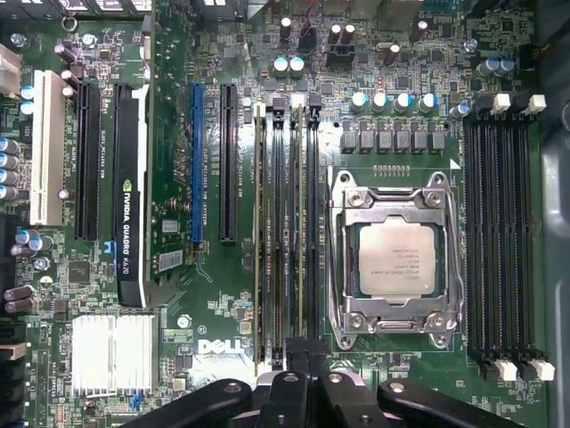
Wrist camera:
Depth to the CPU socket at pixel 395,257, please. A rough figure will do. 0.20 m
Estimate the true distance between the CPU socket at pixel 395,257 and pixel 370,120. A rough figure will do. 0.08 m
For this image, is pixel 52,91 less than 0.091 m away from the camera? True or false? False
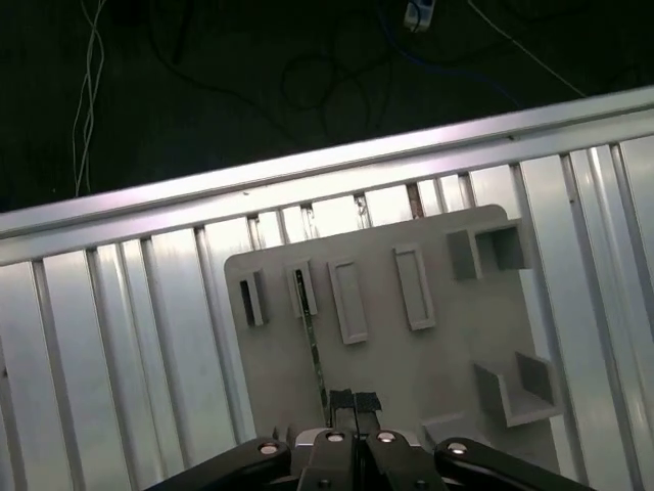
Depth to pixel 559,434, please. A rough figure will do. 0.30 m
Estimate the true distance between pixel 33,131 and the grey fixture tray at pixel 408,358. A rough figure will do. 1.28 m
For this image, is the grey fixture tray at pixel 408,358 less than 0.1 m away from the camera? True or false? False
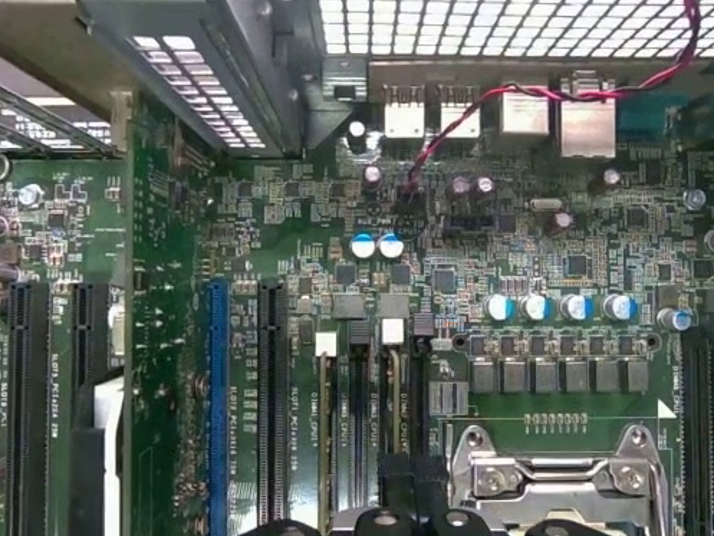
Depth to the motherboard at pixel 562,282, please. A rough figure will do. 0.19 m
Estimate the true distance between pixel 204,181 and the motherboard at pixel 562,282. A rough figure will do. 0.12 m
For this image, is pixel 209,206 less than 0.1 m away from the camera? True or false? False
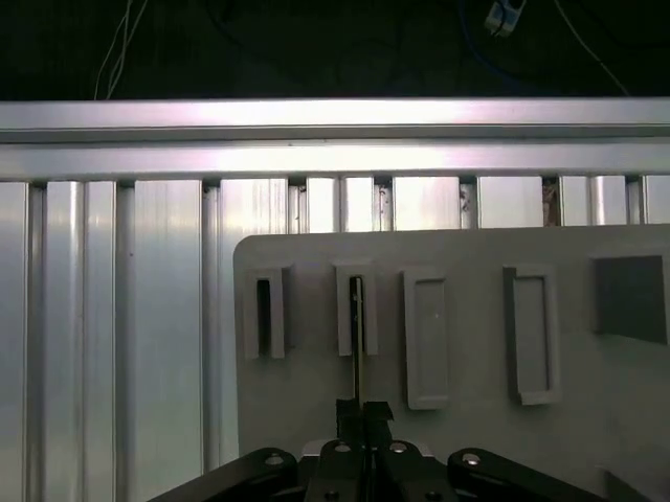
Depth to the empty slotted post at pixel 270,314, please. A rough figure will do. 0.16 m
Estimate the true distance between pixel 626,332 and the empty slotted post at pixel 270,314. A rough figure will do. 0.14 m
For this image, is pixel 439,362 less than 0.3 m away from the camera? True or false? True
